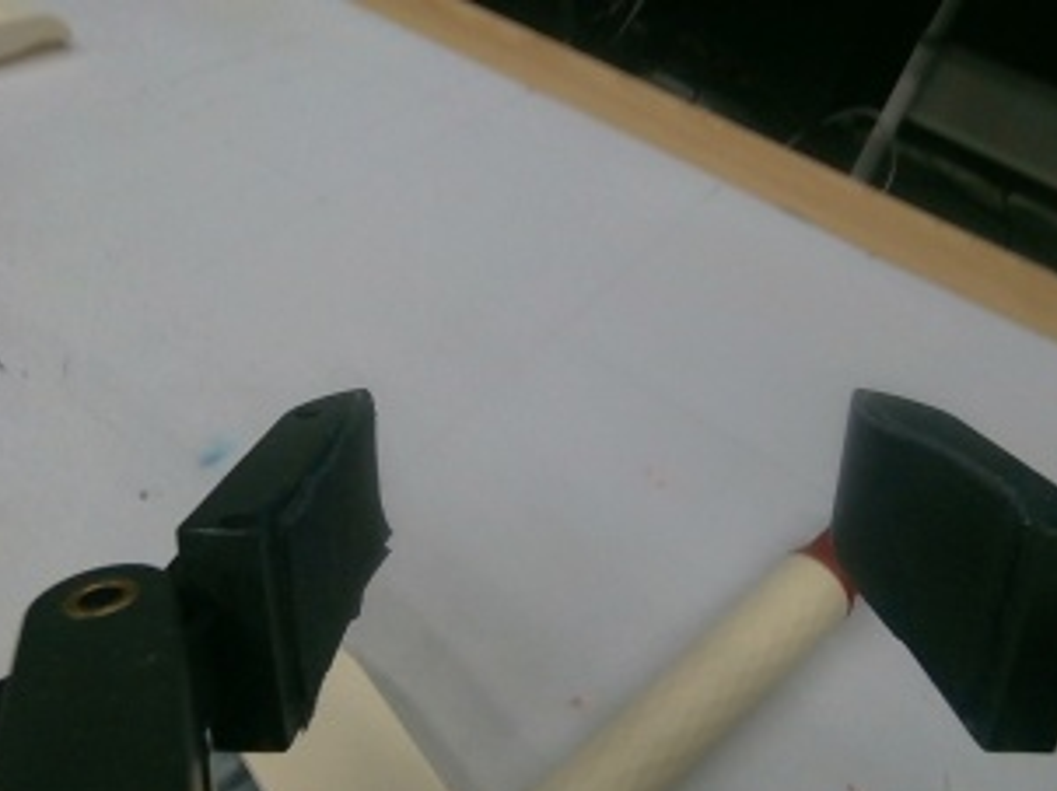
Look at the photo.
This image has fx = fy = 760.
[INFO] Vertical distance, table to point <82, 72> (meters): 0.00
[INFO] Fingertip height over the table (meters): 0.11
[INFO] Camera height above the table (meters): 0.20
